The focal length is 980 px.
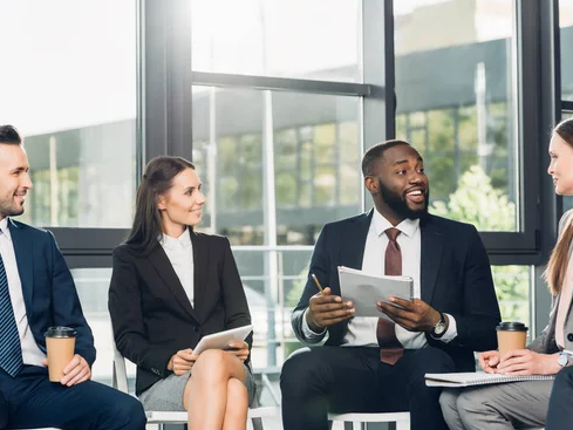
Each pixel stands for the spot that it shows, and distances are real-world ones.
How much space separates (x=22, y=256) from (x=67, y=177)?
0.66 metres

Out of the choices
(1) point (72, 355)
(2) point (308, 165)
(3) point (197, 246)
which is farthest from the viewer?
(2) point (308, 165)

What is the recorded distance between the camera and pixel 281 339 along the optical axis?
3.99 m

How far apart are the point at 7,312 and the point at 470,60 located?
2421 mm

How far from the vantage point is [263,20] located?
12.7 ft

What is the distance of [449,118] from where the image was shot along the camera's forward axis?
13.9 feet

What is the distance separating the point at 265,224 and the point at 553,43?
5.32ft

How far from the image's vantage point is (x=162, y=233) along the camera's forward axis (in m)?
3.23

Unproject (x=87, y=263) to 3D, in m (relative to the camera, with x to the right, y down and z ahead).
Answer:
(-0.71, 0.17, 3.48)

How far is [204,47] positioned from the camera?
373cm

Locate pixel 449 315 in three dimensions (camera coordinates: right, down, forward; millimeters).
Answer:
(512, 317, 3085)

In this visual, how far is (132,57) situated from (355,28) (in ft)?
3.28

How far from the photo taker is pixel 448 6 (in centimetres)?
428

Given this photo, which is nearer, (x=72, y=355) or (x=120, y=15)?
(x=72, y=355)

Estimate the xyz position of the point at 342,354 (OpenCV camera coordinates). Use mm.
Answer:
(179, 445, 3127)

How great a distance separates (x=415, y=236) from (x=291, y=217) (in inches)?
29.1

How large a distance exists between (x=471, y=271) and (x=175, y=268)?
98 centimetres

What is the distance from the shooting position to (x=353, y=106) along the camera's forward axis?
161 inches

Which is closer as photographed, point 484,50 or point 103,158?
point 103,158

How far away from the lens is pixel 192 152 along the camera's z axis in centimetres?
368

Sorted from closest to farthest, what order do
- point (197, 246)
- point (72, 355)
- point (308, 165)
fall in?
point (72, 355), point (197, 246), point (308, 165)

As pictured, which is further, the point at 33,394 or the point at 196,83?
the point at 196,83

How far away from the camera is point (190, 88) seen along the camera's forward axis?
3.64 meters
